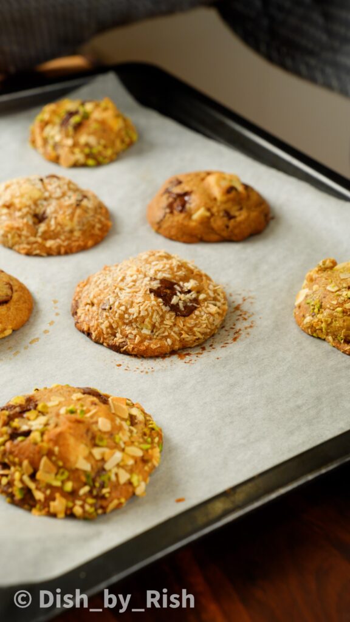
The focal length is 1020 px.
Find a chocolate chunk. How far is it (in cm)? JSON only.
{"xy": [169, 296], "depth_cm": 55.7}
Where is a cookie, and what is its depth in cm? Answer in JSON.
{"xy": [149, 305], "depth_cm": 55.0}
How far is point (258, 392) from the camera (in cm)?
51.7
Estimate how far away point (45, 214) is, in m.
0.621
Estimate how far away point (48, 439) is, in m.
0.465
